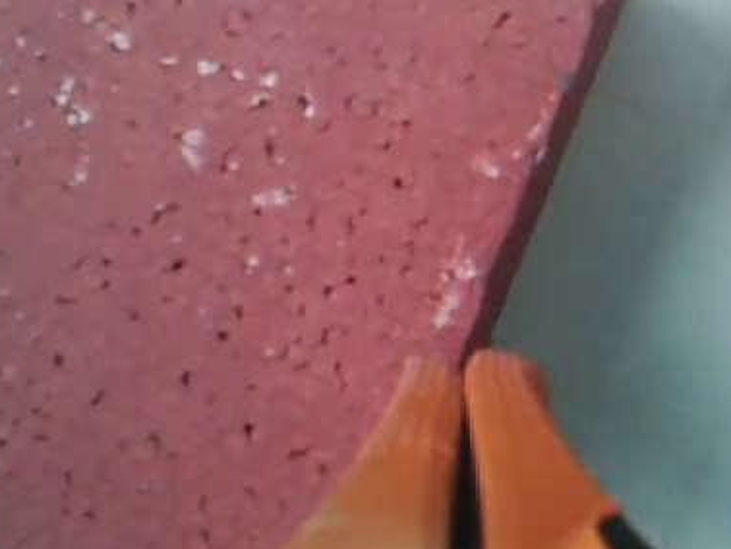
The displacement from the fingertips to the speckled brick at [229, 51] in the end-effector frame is 33 millimetres to the left, 41 millimetres up and 31 millimetres forward.
